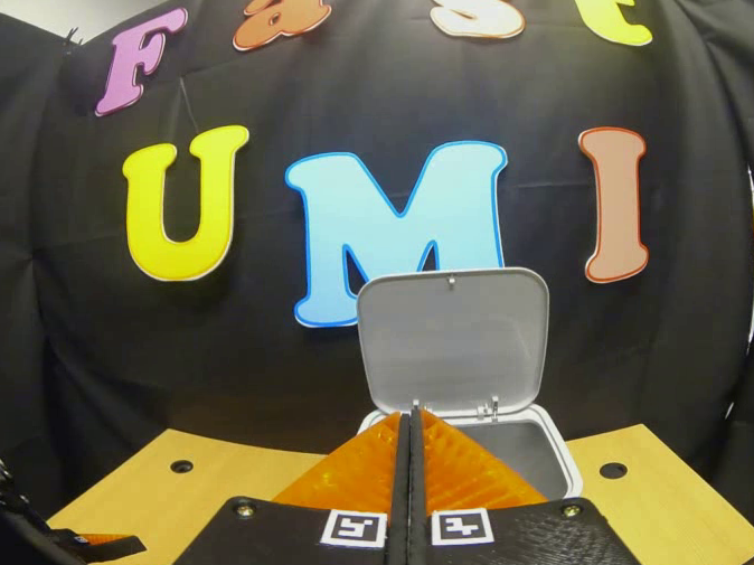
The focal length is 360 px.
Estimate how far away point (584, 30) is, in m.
0.506
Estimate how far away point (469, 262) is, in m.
0.521
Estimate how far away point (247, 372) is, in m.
0.585
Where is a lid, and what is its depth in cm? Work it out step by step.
Position in the image: (450, 321)
Opposite edges: (362, 345), (546, 338)
Size in the image = √((546 − 362)² + (345 − 338)²) = 184 px
Actual size ≈ 18.8 cm
Depth = focal length × actual size / size in the image = 360 × 18.8 / 184 = 36.8 cm
